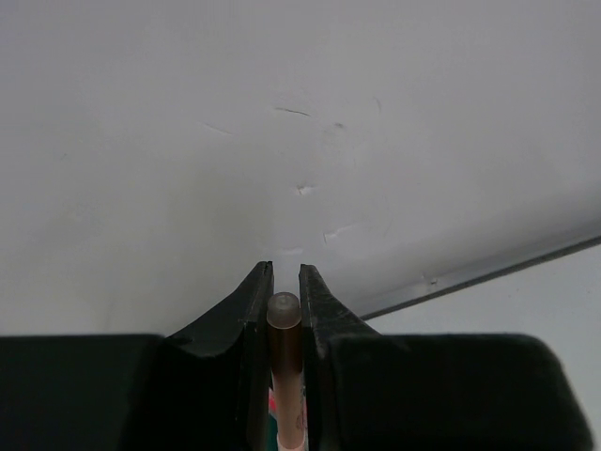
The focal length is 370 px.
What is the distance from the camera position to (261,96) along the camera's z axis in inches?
7.18

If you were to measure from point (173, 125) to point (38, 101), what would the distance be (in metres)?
0.057

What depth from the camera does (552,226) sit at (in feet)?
1.192

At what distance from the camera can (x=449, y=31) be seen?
0.178m

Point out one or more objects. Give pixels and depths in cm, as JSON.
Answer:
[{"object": "thin pink pen", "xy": [286, 324], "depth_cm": 11.2}]

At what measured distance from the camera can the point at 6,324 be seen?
287 millimetres

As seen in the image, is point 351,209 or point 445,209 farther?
point 445,209

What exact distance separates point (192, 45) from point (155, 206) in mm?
103

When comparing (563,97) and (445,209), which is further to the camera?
(445,209)

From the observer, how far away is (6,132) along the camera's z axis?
0.166 m

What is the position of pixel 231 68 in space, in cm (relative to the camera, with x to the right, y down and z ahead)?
(-3.3, -7.4, 16.7)

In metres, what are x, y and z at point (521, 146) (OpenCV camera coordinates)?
(0.156, -0.060, 0.260)

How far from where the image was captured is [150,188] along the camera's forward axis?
0.698 ft

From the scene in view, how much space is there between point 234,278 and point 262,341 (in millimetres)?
214

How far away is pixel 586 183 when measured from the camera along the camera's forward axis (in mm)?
322

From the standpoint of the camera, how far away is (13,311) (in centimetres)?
27.6

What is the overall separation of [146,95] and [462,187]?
22.9 cm

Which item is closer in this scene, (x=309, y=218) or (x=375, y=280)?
(x=309, y=218)
